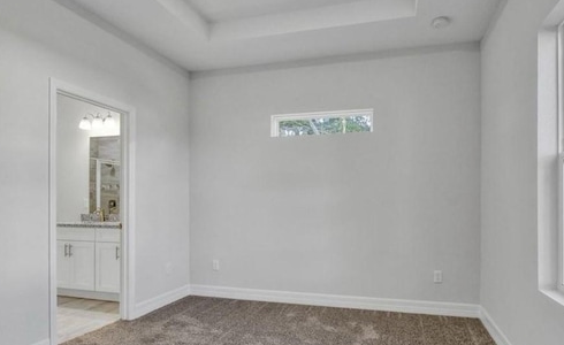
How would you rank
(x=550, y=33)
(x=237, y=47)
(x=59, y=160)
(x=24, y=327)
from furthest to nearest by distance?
(x=59, y=160) > (x=237, y=47) > (x=24, y=327) > (x=550, y=33)

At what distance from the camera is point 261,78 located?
405 cm

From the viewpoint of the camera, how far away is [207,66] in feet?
13.6

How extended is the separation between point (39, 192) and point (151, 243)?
125 cm

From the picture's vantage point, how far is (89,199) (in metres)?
4.86

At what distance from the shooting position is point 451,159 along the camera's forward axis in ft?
11.0

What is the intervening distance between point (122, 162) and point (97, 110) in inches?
71.2

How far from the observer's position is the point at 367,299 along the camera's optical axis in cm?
353

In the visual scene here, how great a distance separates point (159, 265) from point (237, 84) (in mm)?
2140

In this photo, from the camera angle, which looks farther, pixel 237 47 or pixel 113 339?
pixel 237 47

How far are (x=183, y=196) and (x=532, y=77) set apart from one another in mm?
3468

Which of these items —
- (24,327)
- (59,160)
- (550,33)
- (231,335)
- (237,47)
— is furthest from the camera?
(59,160)

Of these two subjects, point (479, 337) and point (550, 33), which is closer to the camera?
point (550, 33)

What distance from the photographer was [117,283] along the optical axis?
388 cm

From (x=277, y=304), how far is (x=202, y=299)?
2.85 feet

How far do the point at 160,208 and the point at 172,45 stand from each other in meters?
1.64

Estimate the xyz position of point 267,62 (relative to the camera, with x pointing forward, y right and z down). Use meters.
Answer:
(4.00, -0.15, -1.19)

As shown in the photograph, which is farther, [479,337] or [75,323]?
[75,323]

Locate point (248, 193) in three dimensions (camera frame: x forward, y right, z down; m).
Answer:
(4.03, -0.37, 0.24)

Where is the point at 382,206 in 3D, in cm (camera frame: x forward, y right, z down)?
(353, 102, 35)

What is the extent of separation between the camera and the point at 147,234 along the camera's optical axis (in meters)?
3.62

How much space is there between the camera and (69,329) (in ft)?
10.3

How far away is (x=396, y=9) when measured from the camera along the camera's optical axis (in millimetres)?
2990
